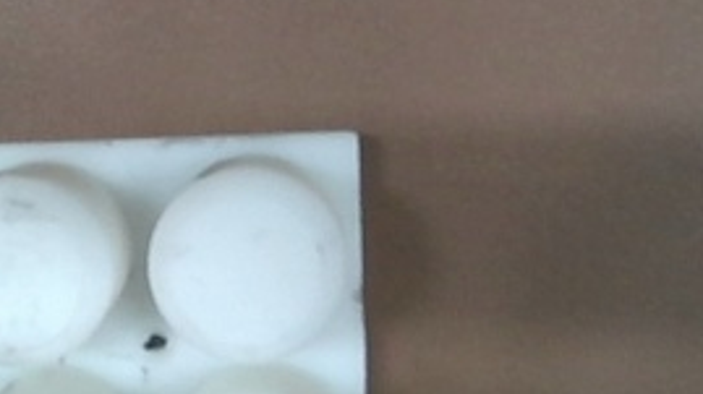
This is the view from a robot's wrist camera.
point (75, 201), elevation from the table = 0.019 meters
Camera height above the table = 0.156 meters
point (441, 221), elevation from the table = 0.000 meters
